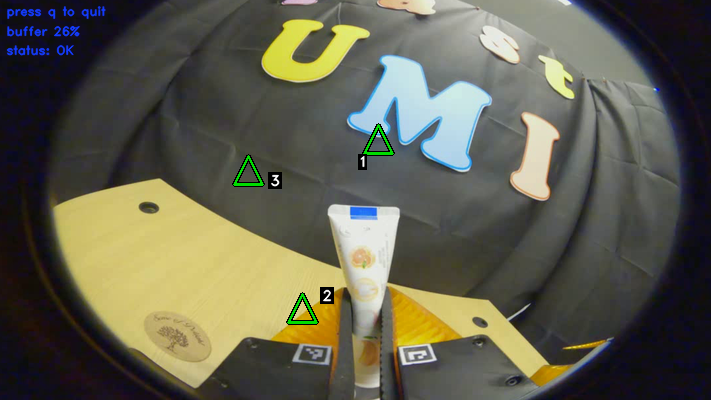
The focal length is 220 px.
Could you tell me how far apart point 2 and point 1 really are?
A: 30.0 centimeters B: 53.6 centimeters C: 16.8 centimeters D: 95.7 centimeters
B
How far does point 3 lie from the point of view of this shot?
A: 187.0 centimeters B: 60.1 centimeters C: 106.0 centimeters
B
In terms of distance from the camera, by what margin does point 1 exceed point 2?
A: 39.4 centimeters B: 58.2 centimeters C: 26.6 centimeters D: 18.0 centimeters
C
